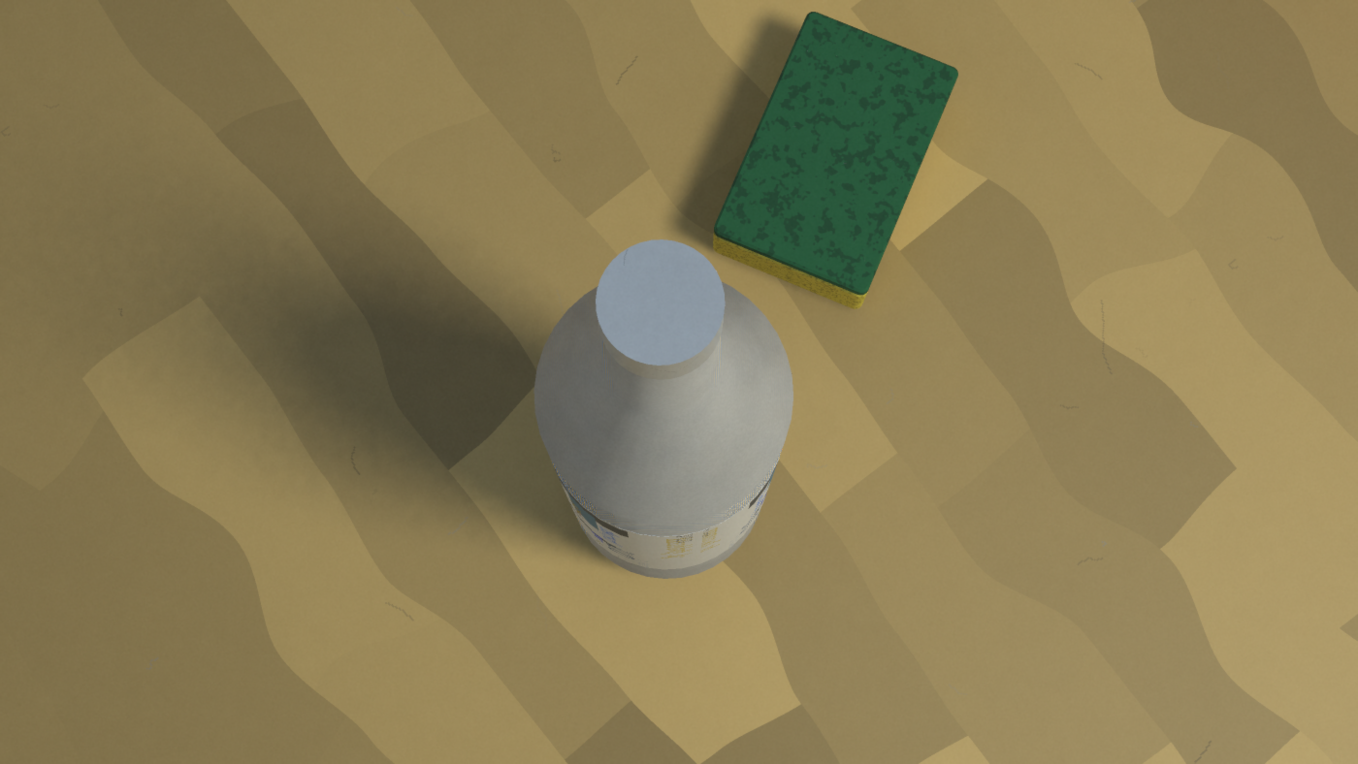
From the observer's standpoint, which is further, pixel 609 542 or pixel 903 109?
pixel 903 109

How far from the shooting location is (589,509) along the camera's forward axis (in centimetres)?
56.9

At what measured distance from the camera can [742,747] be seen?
27.78 inches

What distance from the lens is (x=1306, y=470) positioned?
72.6 cm

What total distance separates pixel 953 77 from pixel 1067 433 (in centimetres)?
14.7

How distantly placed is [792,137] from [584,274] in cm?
9.9

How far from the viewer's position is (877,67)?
0.726 m

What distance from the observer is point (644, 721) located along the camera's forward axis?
707 mm

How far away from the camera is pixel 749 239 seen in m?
0.712

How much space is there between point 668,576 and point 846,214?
0.155 metres

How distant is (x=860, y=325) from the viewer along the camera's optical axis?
0.737 metres

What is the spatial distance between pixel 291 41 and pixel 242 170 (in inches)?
2.27

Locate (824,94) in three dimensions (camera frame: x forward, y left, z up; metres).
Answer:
(0.724, -0.057, 0.112)

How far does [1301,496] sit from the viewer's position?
2.376 feet

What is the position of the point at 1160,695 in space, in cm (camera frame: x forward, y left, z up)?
(70.9, -18.4, -12.0)

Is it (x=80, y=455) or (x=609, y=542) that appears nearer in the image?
(x=609, y=542)

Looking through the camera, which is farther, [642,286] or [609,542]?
[609,542]
